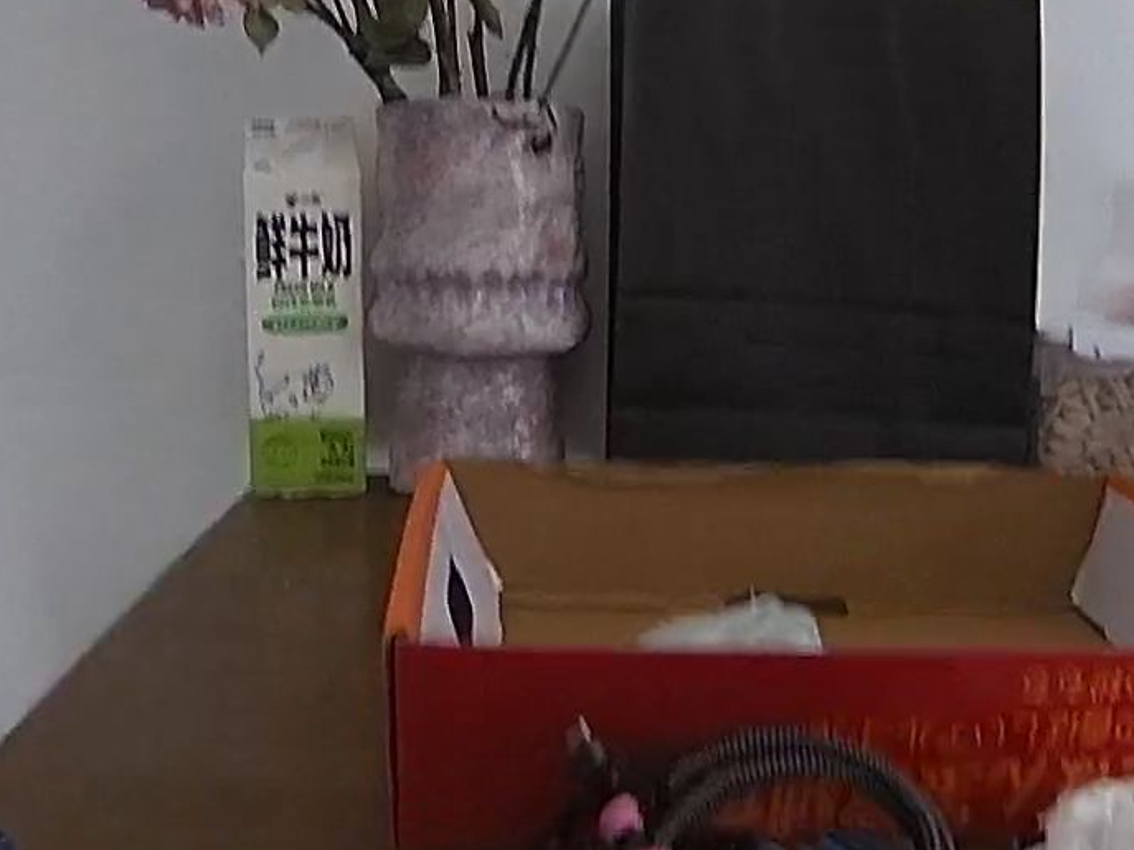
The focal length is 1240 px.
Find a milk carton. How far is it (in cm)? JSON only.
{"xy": [304, 177], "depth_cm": 71.1}
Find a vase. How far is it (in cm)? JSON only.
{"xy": [477, 221], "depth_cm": 67.5}
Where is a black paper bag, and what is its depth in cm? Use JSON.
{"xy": [826, 155], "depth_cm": 65.5}
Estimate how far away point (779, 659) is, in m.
0.317
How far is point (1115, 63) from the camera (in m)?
0.697
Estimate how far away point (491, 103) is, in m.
0.653
